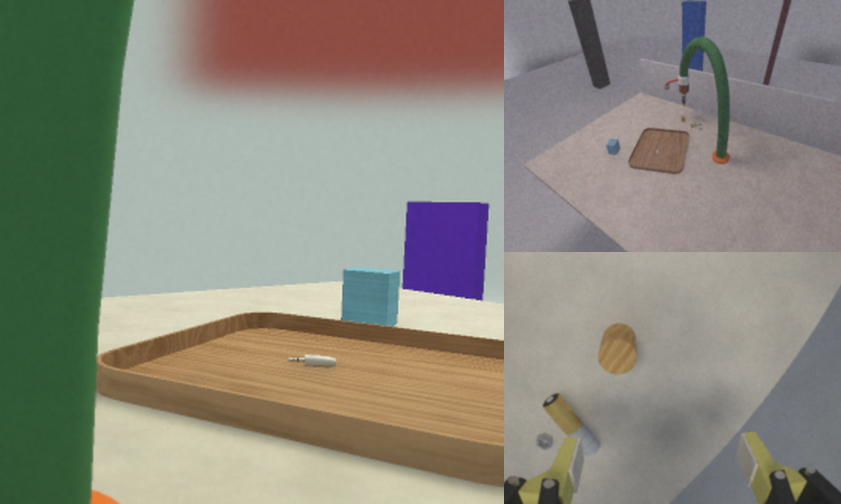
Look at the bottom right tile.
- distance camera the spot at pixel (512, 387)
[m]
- 0.245 metres
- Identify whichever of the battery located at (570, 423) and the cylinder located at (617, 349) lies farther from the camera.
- The battery
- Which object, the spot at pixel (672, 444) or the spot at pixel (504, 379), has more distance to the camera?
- The spot at pixel (672, 444)
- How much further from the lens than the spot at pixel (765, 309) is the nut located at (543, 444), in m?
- 0.037 metres
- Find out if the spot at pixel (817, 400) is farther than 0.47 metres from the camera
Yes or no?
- No
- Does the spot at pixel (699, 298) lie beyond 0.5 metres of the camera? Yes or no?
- No
